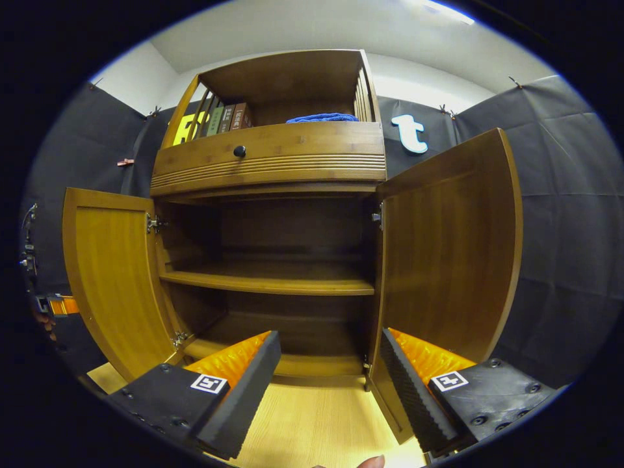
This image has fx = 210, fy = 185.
<question>Could you check if the folded blue cloth seen at (324, 117) is closer to the camera than 200 mm? Write 1 for yes and 0 for no.</question>
<answer>0</answer>
<question>camera to the shoe cabinet seen at (274, 168) distance pls
In mm, please. No need to be exact. Answer in a sentence.</question>
<answer>The shoe cabinet seen at (274, 168) appears at a camera distance of 381 mm.</answer>
<question>Along the viewing direction, how far away is the small dark knob seen at (239, 151) in mm? No need to be exact. Answer in a sentence.</question>
<answer>The camera's distance to the small dark knob seen at (239, 151) comes out to 368 mm.</answer>
